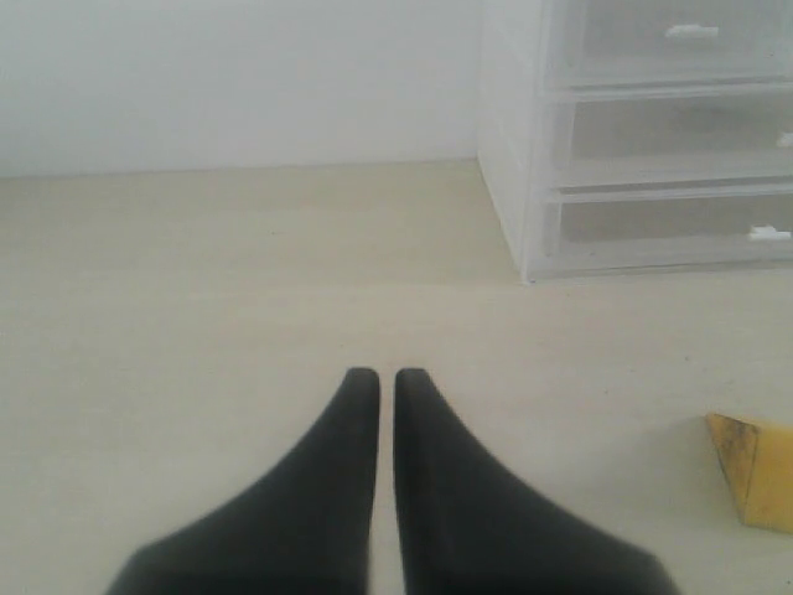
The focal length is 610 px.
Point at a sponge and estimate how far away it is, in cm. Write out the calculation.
Position in the image: (755, 471)
Edges: (749, 420), (749, 524)
Apparent span = 524 - 420 = 104 px
Actual span ≈ 5.1 cm
Depth = focal length * actual span / apparent span = 610 * 5.1 / 104 = 29.9 cm
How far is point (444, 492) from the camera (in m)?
0.072
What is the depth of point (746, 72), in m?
0.400
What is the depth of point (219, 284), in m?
0.506
